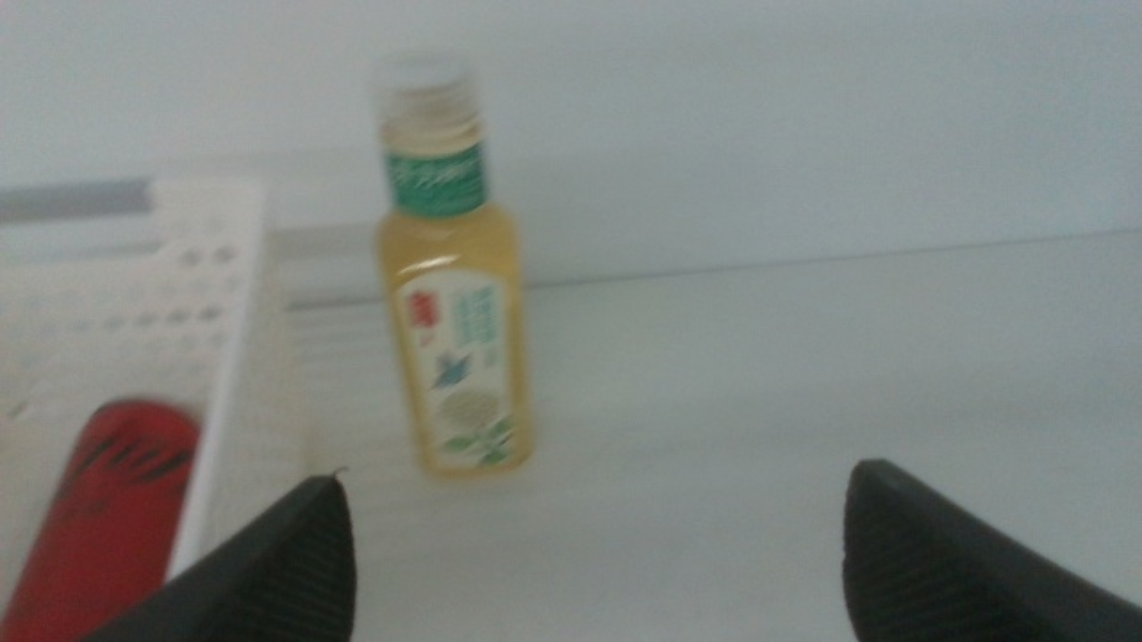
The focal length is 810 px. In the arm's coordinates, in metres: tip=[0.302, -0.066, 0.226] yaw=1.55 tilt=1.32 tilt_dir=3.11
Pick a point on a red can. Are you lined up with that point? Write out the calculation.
Red can: pixel (107, 518)
Where the gripper would land if lowered vertically: below the image
Offset right in the image ≈ -0.175 m
Offset up in the image ≈ 0.129 m
Image right, in the arm's axes = (cos(yaw), sin(yaw)) = (cos(1.55), sin(1.55)) = (0.021, 1.000)
Image up, in the arm's axes = (-sin(yaw), cos(yaw)) = (-1.000, 0.021)
Move = offset right × image right + offset up × image up = -0.175 × (0.021, 1.000) + 0.129 × (-1.000, 0.021) = (-0.133, -0.172) m
Target = tip + move = (0.302, -0.066) + (-0.133, -0.172) = (0.169, -0.238) m
Distance to move = √((-0.133)² + (-0.172)²) = 0.217 m
Lined up (within 0.02 m)? 0.217 ≥ 0.02, so no
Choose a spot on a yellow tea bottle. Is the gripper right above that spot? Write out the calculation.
Yellow tea bottle: pixel (452, 305)
Where the gripper would land if lowered vertically: below the image
Offset right in the image ≈ -0.048 m
Offset up in the image ≈ 0.191 m
Image right, in the arm's axes = (cos(yaw), sin(yaw)) = (cos(1.55), sin(1.55)) = (0.021, 1.000)
Image up, in the arm's axes = (-sin(yaw), cos(yaw)) = (-1.000, 0.021)
Move = offset right × image right + offset up × image up = -0.048 × (0.021, 1.000) + 0.191 × (-1.000, 0.021) = (-0.192, -0.044) m
Target = tip + move = (0.302, -0.066) + (-0.192, -0.044) = (0.110, -0.110) m
Distance to move = √((-0.192)² + (-0.044)²) = 0.197 m
Lined up (within 0.02 m)? 0.197 ≥ 0.02, so no
